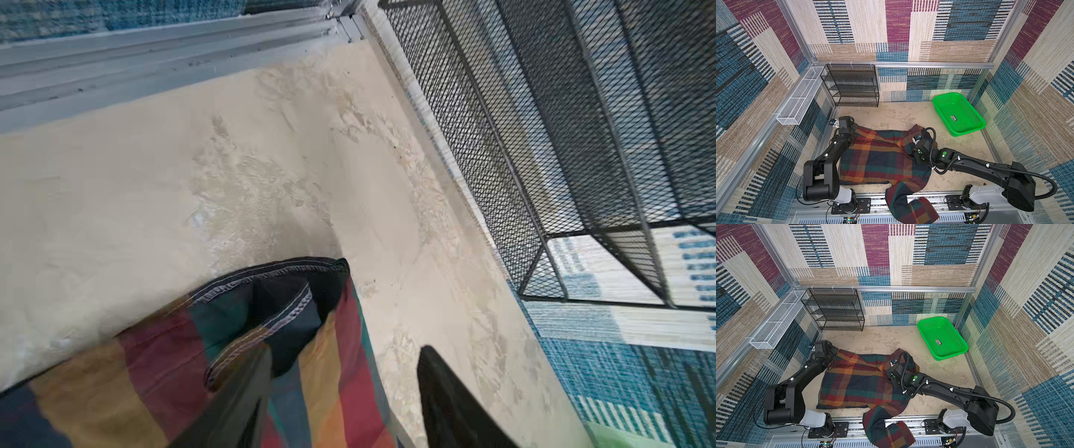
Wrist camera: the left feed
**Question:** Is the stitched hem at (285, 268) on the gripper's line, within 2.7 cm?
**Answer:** No

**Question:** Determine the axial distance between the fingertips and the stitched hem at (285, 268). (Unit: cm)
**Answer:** Approx. 10.9 cm

